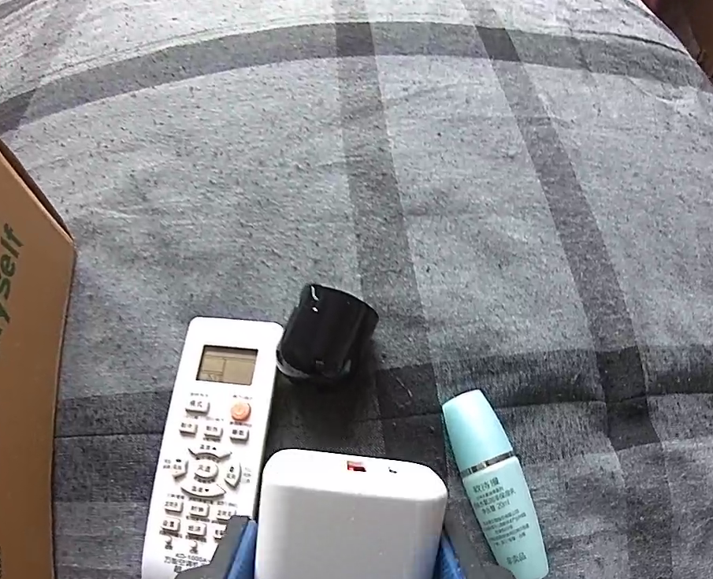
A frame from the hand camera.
Prompt: At what distance from the camera does the white remote located at (207, 450) appear in m? Number only.
Response: 0.19

Prompt: Judging from the image, how far is the large white charger located at (346, 555) from the point at (390, 571) in m? Number only.
Response: 0.01

Prompt: Can you tell how far the black cap located at (327, 332) is from the camera in m? Number only.
Response: 0.20

Prompt: Could you estimate how far the point at (19, 543) is from the camera in m? Number only.
Response: 0.15

Prompt: How far is the black cap located at (327, 332) away from the teal bottle located at (495, 484) in m? Number only.
Response: 0.09

Prompt: Please tell me the depth of the teal bottle located at (495, 484) as seen from the camera. I need it in m. Number only.
Response: 0.18

Prompt: Tell me the distance from the viewpoint to the large white charger located at (346, 555). I need it in m. Number only.
Response: 0.09

